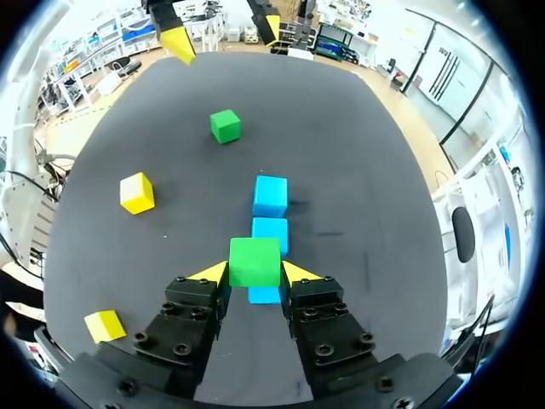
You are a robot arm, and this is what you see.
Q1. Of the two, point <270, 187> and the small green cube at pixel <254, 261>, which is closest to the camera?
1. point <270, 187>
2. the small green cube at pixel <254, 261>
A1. 2.

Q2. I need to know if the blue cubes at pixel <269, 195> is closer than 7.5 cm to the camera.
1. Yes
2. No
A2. 2.

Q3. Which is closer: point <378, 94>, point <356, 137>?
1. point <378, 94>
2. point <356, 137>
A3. 2.

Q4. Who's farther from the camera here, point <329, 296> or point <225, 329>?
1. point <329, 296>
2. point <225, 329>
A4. 2.

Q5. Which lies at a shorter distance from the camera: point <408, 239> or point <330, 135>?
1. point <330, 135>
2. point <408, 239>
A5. 2.

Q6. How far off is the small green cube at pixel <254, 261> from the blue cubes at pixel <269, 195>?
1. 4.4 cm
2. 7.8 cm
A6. 2.

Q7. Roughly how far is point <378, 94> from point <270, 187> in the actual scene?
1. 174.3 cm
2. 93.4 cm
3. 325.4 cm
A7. 3.

